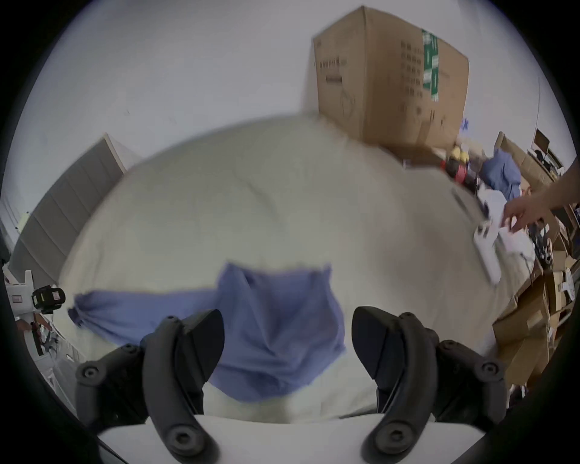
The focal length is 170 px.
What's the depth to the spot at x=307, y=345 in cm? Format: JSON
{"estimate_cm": 18.0}
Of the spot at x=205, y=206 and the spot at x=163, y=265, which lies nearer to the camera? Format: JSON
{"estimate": "spot at x=163, y=265"}
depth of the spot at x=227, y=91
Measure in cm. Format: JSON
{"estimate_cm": 73.3}
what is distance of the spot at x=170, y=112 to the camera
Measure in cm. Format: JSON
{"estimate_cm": 72.5}
